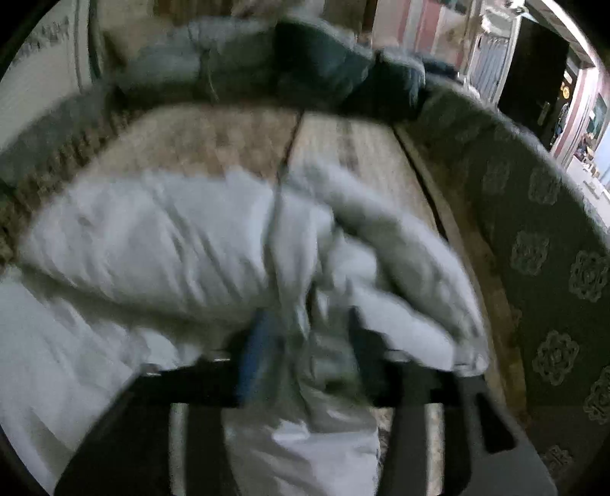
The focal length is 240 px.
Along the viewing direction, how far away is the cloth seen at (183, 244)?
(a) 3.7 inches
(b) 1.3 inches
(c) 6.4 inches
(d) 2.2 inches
c
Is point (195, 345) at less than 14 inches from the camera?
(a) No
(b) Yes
b
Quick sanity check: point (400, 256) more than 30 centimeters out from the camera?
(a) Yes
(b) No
b
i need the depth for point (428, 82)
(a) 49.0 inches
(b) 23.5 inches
b
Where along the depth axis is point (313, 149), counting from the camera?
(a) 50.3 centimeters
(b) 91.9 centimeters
a
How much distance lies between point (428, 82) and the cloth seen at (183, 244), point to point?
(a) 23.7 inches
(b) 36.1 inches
b
